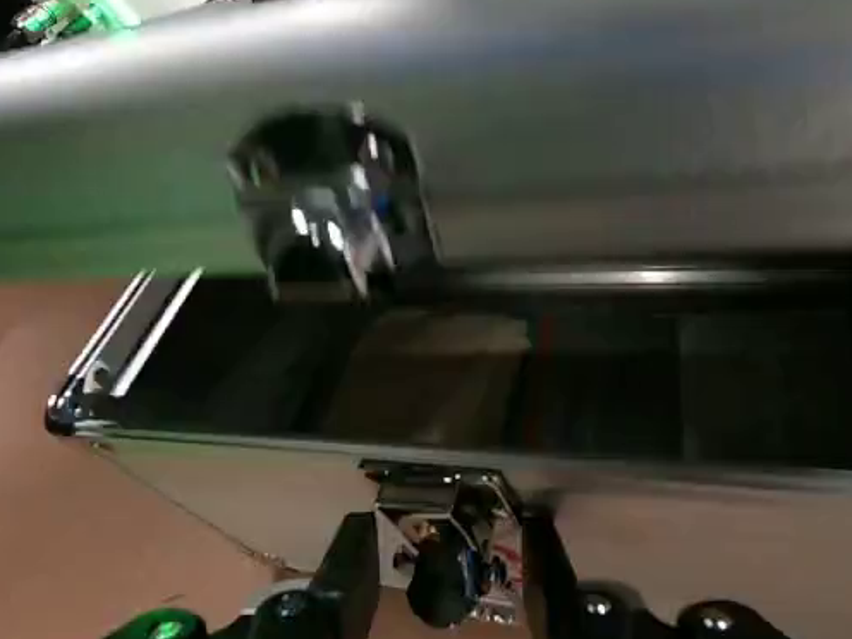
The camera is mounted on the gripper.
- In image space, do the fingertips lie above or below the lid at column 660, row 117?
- In the image, the fingertips are below the lid at column 660, row 117.
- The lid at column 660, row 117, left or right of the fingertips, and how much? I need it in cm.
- For the lid at column 660, row 117: 3.4 cm right.
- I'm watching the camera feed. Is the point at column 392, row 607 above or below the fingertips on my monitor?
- The point at column 392, row 607 appears below the fingertips in the picture.
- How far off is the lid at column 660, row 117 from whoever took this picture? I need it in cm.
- I'd estimate 10.0 cm.
